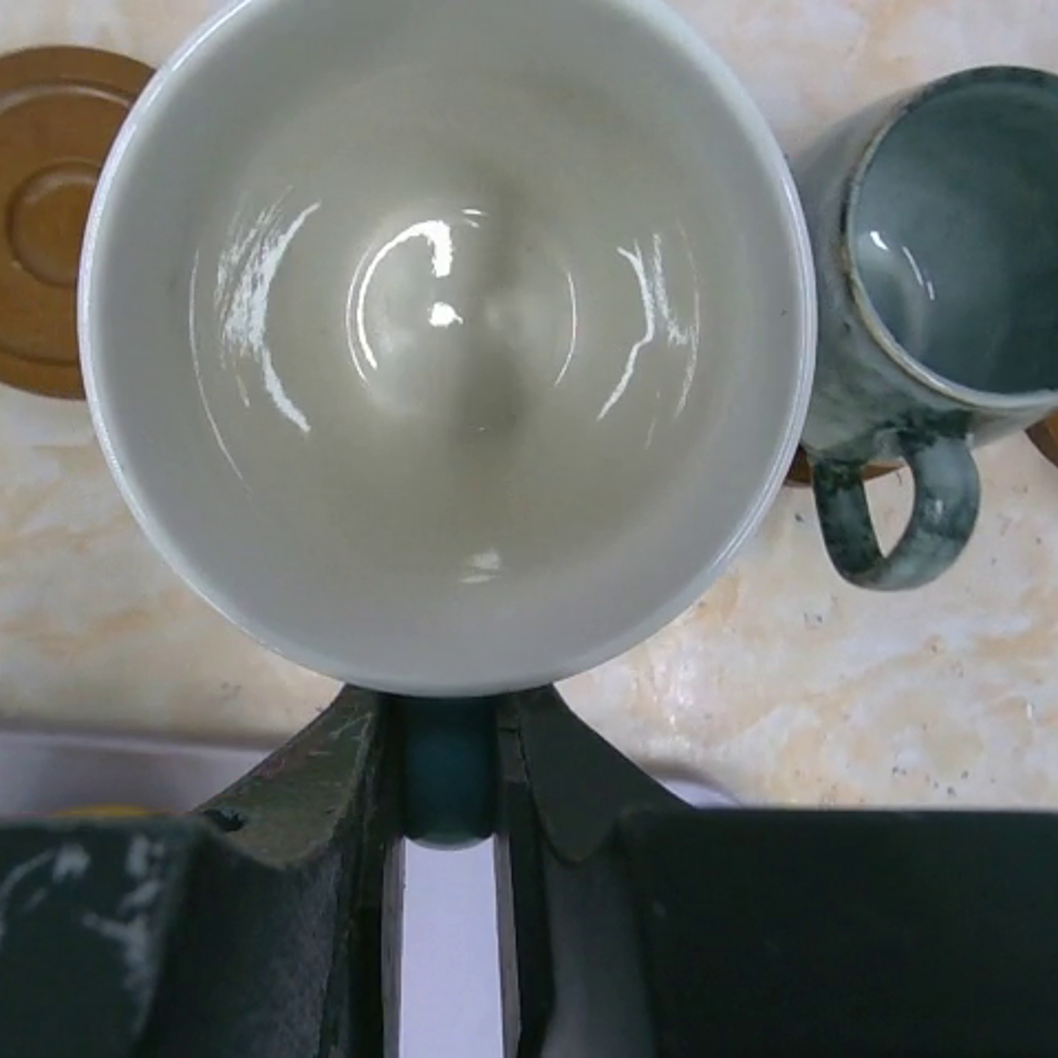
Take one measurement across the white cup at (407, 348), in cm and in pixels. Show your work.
True size ≈ 8.4 cm
Endpoints: (84, 348), (812, 348)
Size in pixels = 812 − 84 = 728 px
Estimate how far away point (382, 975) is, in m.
0.074
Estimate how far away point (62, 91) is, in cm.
26.8
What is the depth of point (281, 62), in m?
0.103
